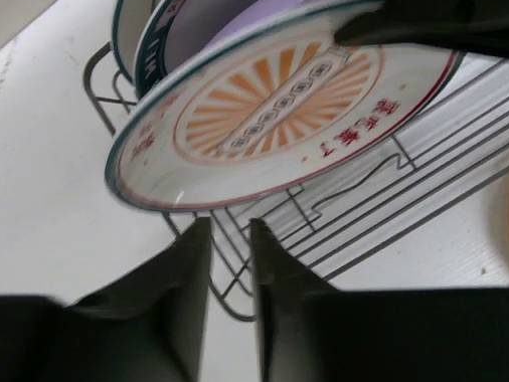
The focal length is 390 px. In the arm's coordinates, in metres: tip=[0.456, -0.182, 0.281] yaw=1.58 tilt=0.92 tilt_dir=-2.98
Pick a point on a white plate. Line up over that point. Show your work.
White plate: pixel (275, 106)
Spot straight below the gripper: (288, 201)
Offset right in the picture ≈ 0.010 m, ignoring height (the point only appears left of the landing spot because of the viewpoint)
Offset up in the picture ≈ 0.061 m
Picture right, in the arm's axes = (cos(yaw), sin(yaw)) = (cos(1.58), sin(1.58)) = (-0.009, 1.000)
Picture up, in the arm's axes = (-sin(yaw), cos(yaw)) = (-1.000, -0.009)
Move = offset right × picture right + offset up × picture up = 0.010 × (-0.009, 1.000) + 0.061 × (-1.000, -0.009) = (-0.061, 0.009) m
Target = tip + move = (0.456, -0.182) + (-0.061, 0.009) = (0.395, -0.173) m
Length of the move = √((-0.061)² + 0.009²) = 0.062 m
Lined up to begin with (within 0.02 m)? 0.062 ≥ 0.02, so no
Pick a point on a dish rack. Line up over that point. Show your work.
Dish rack: pixel (496, 116)
Spot straight below the gripper: (288, 201)
Offset right in the picture ≈ 0.195 m
Offset up in the picture ≈ 0.078 m
Picture right, in the arm's axes = (cos(yaw), sin(yaw)) = (cos(1.58), sin(1.58)) = (-0.009, 1.000)
Picture up, in the arm's axes = (-sin(yaw), cos(yaw)) = (-1.000, -0.009)
Move = offset right × picture right + offset up × picture up = 0.195 × (-0.009, 1.000) + 0.078 × (-1.000, -0.009) = (-0.080, 0.194) m
Target = tip + move = (0.456, -0.182) + (-0.080, 0.194) = (0.376, 0.012) m
Length of the move = √((-0.080)² + 0.194²) = 0.210 m
Lined up to begin with (within 0.02 m)? 0.210 ≥ 0.02, so no
